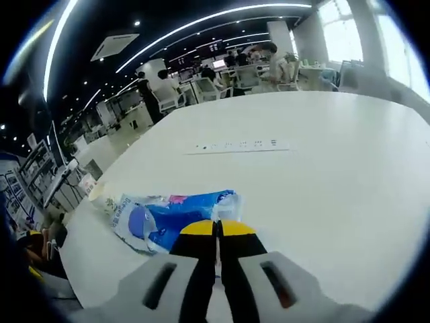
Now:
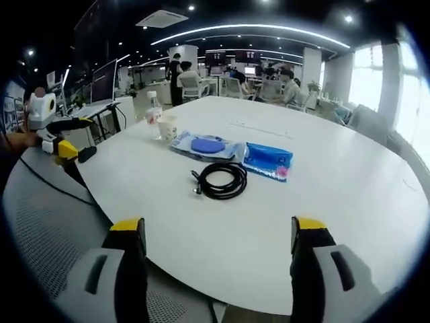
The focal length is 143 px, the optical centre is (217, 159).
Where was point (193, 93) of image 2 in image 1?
[170, 104]
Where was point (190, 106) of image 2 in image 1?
[149, 136]
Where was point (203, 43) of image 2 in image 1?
[167, 53]
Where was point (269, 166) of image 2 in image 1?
hidden
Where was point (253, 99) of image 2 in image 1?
[231, 93]
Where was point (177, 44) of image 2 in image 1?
[141, 63]
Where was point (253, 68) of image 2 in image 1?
[222, 60]
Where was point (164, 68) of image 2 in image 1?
[137, 91]
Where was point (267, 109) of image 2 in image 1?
[240, 105]
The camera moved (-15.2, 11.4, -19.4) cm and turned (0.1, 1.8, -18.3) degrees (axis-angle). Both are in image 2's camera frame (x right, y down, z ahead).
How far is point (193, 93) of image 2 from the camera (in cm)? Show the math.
In image 1: (170, 104)
Lens distortion: too large to triangulate
Estimated depth ≈ 282.5 cm
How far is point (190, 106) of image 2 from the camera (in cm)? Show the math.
In image 1: (149, 136)
Lens distortion: too large to triangulate
Estimated depth ≈ 87.5 cm
